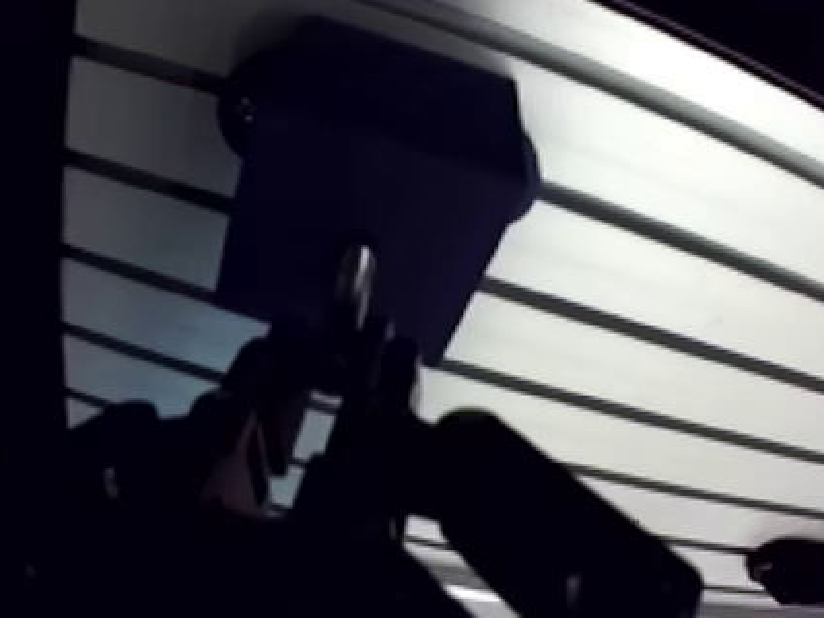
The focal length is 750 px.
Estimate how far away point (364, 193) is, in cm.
19.8
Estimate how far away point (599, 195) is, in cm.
28.0
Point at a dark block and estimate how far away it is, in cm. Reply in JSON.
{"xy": [372, 129], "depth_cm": 19.0}
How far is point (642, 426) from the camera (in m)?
0.364
